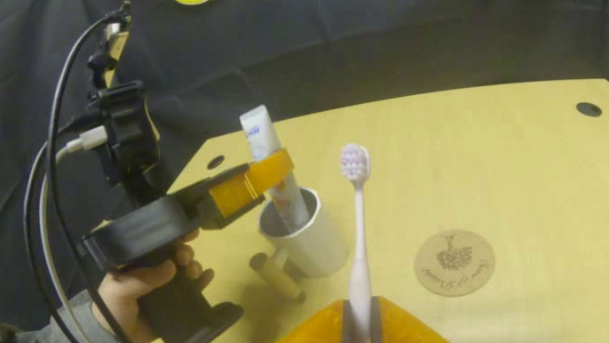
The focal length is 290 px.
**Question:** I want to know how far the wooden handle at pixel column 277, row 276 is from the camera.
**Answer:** 0.246 m

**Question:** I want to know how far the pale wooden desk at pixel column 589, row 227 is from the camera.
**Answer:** 0.193 m

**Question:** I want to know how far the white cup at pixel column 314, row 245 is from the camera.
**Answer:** 0.266 m

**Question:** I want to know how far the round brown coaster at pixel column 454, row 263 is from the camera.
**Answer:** 0.249 m

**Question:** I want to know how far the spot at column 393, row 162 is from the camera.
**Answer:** 0.429 m

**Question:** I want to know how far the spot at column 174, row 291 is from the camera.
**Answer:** 0.171 m

